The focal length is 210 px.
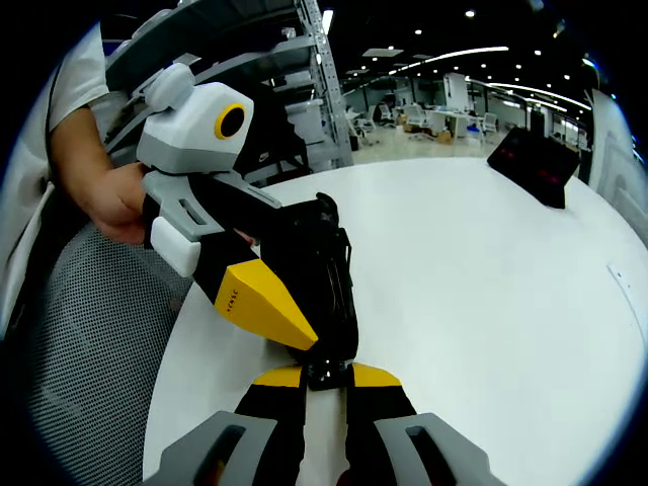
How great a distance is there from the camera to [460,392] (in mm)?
99

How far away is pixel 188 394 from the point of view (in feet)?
0.41

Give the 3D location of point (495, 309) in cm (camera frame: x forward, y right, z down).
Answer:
(13.6, 14.3, 4.5)

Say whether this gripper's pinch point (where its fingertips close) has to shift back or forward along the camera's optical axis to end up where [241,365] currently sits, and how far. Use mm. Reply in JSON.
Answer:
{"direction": "forward", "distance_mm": 23}

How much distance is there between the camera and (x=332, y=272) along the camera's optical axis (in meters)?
0.12

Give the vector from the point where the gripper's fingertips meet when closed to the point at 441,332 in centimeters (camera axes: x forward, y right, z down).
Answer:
(1.3, 8.3, -0.4)

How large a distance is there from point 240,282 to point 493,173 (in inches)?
20.88

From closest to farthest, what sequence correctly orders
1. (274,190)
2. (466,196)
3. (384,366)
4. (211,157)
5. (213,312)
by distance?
(211,157)
(384,366)
(213,312)
(466,196)
(274,190)

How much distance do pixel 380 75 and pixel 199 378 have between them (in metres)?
6.46

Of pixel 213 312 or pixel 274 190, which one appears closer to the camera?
pixel 213 312

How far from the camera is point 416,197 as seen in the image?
12.04 inches

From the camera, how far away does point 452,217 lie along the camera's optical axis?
0.25 m

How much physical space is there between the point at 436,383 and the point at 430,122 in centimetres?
464.7

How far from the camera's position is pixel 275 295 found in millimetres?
95

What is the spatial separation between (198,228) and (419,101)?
20.985 feet

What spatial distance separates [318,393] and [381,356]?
51 mm

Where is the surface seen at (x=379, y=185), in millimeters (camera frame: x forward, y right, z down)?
(366, 95, -128)

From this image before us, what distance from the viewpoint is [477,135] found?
3152 mm

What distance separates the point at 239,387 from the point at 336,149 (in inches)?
42.19

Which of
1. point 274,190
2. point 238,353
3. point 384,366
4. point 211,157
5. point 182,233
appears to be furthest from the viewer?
point 274,190

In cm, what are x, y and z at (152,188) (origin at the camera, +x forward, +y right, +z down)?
(8.2, -9.4, -3.6)

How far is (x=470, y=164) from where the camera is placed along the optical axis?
1.329ft

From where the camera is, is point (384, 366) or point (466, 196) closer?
point (384, 366)

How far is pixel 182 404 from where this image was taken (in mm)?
117

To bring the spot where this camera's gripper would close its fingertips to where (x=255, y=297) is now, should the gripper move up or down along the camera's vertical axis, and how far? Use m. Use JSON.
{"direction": "up", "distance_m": 0.044}

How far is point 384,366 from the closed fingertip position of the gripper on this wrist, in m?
0.04

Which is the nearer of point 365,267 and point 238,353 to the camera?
point 238,353
